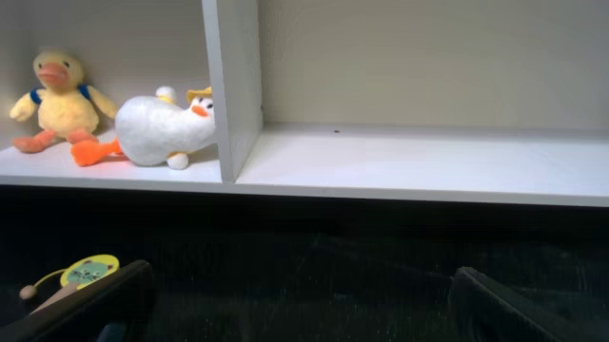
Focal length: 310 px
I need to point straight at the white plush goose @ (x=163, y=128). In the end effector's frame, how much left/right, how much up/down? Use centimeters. 15.8 left, 4.4 down
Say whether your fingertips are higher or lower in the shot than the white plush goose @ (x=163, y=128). Lower.
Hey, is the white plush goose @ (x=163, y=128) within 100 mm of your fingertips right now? No.
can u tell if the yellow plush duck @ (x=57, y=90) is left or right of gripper left
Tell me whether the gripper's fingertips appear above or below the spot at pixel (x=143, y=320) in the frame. Above.
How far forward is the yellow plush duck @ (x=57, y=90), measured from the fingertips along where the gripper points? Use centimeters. 31.3
